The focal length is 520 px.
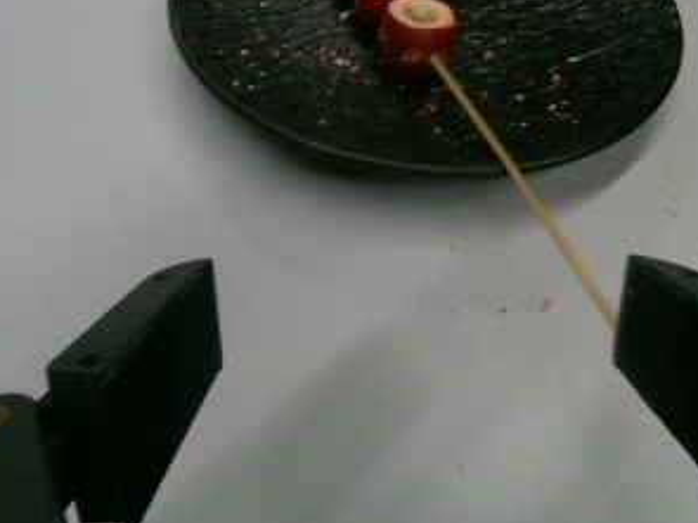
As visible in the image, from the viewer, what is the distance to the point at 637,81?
0.188 metres

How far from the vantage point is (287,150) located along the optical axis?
192mm

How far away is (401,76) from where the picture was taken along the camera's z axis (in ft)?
0.656

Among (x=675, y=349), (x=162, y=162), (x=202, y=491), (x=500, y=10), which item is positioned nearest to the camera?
(x=675, y=349)

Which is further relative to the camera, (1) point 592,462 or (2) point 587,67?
(2) point 587,67

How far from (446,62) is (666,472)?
15.6cm

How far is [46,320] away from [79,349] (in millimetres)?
103

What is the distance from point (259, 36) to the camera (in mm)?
203

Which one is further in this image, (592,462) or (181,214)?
(181,214)

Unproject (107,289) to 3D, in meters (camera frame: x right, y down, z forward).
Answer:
(-0.075, 0.009, 0.161)

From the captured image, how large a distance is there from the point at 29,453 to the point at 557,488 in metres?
0.124

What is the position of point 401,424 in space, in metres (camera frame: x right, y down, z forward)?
(0.014, 0.045, 0.142)

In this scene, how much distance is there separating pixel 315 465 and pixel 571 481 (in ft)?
0.222

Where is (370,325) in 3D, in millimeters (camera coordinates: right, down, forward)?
(7, 19, 156)

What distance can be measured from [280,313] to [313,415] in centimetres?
3.3

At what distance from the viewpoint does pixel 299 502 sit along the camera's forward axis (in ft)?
0.430

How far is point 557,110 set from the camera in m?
0.185

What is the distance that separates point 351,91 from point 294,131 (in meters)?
0.039

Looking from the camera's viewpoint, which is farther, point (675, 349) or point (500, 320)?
point (500, 320)

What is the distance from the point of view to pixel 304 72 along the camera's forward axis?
0.196 meters

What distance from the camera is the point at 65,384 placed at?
0.209 ft

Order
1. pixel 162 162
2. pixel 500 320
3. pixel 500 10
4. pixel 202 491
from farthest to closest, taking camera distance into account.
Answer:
pixel 500 10 → pixel 162 162 → pixel 500 320 → pixel 202 491

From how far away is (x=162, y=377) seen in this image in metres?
0.078
